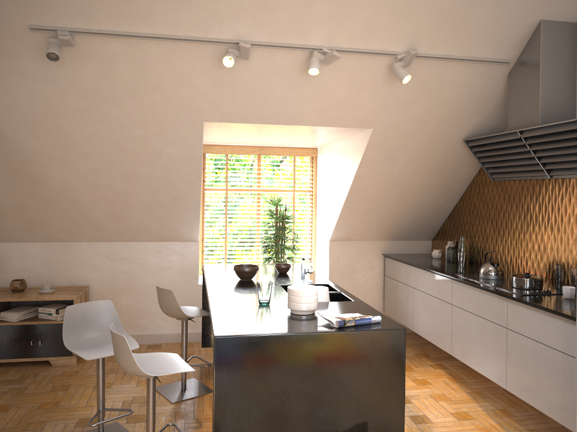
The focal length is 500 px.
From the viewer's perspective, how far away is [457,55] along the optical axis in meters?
3.83

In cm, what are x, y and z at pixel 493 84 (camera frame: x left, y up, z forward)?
(-168, 91, 410)

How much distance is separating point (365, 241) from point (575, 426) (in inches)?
127

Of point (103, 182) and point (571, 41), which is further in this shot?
point (103, 182)

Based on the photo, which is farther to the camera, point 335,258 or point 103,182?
point 335,258

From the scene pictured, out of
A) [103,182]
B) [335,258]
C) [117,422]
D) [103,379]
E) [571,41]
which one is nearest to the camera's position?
[103,379]

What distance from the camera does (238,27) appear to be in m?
3.44

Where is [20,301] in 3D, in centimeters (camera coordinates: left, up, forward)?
(269, -107, 500)

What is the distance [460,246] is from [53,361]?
13.3ft

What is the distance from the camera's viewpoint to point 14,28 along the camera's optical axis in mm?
3262

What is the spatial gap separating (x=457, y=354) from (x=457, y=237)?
1520 millimetres

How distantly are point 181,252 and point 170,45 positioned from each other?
2.53 m

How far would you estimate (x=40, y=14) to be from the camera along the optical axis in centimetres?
321

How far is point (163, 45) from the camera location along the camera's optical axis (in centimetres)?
348

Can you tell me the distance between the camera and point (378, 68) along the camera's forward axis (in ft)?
12.6

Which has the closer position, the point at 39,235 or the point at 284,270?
the point at 284,270

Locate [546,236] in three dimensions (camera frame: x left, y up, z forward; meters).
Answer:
(-2.07, -0.34, 4.01)

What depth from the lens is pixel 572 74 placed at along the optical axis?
3709 millimetres

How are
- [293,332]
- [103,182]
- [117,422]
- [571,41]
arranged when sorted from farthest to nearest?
[103,182], [571,41], [117,422], [293,332]

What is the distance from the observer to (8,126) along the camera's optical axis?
3.88 meters

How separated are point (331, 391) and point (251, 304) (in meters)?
0.81

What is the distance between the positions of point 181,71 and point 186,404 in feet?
8.23

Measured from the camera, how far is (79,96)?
3.74 meters
